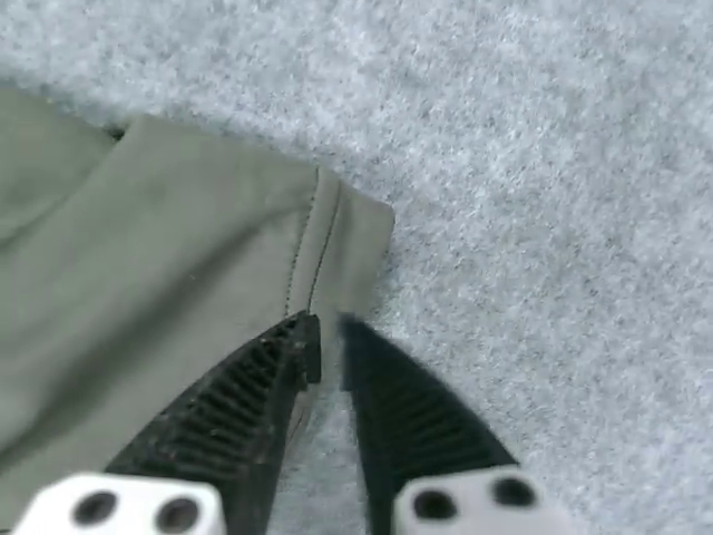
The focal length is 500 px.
Give me the range from the camera to pixel (50, 167). Give it in cm. A rough figure will do. Number only.
14
Give me the range from the camera to pixel (399, 158). Give it in cm. A rough figure will do. Number only.
17
Give me the range from the camera to pixel (570, 28). Give it in cm. A rough figure will do. Number only.
17
Give me the range from the camera to pixel (133, 89). Give it in cm. A rough figure will do. Number only.
15
Give me the range from the camera to pixel (475, 332). Give it in cm. A rough figure will do. Number only.
19
Give me the range from the camera to pixel (354, 511). Give it in cm. A rough figure will do. Number only.
20
So is pixel (211, 70) further from the camera than 20 cm, would you say?
no
